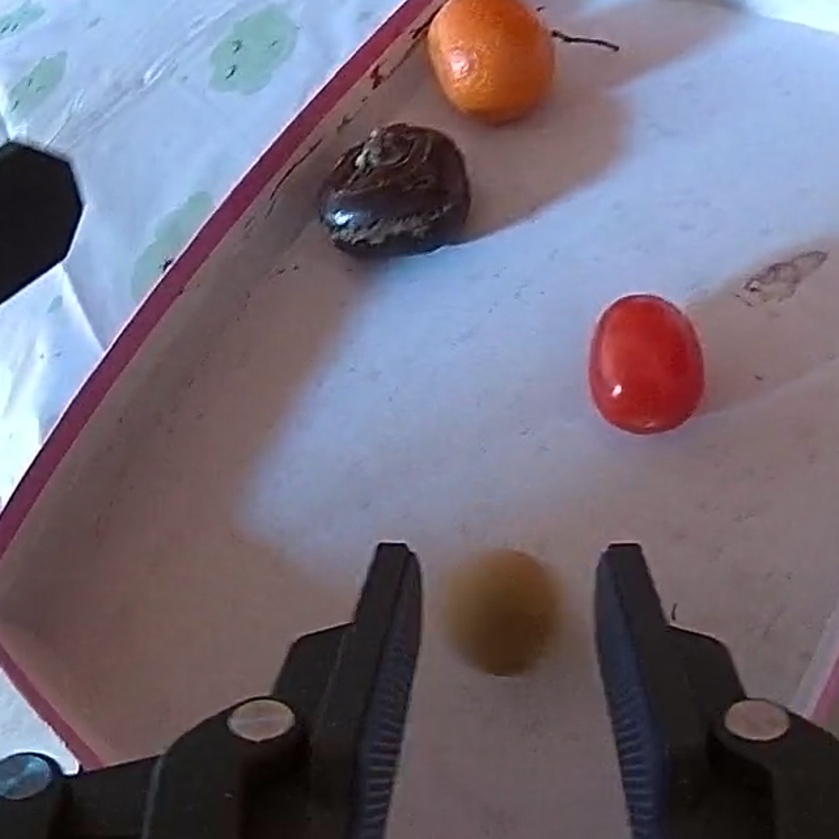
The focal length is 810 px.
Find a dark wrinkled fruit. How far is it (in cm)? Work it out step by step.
Position in the image: (393, 190)
Edges: (321, 201), (469, 179)
Size in the image = √((469 − 321)² + (201 − 179)²) = 150 px
Actual size ≈ 4.1 cm
Depth = focal length × actual size ÷ size in the image = 810 × 4.1 ÷ 150 = 22.1 cm
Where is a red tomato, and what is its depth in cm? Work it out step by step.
Position in the image: (648, 365)
Edges: (646, 295), (646, 435)
Size in the image = 435 − 295 = 140 px
Actual size ≈ 3.1 cm
Depth = focal length × actual size ÷ size in the image = 810 × 3.1 ÷ 140 = 17.9 cm
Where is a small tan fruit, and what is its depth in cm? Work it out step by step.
Position in the image: (504, 607)
Edges: (445, 613), (562, 613)
Size in the image = 562 − 445 = 117 px
Actual size ≈ 2.6 cm
Depth = focal length × actual size ÷ size in the image = 810 × 2.6 ÷ 117 = 18.0 cm
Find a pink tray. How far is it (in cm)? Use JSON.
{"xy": [830, 399], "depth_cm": 17.8}
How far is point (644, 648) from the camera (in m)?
0.090
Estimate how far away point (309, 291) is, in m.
0.231
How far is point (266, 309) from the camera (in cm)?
23.1
